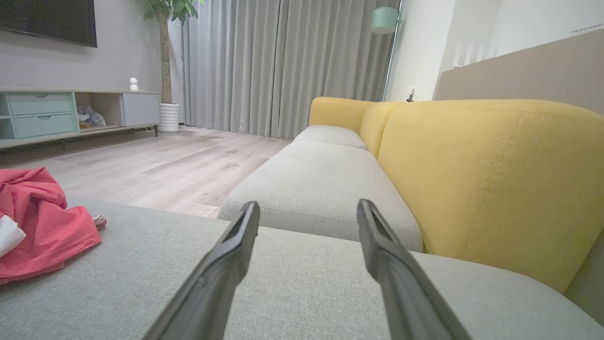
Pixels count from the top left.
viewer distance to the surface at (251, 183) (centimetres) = 74.9
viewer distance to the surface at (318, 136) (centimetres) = 190.1
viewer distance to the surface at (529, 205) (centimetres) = 48.3
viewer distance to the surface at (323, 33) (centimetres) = 340.6
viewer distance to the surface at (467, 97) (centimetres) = 124.7
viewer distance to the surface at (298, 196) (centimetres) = 68.7
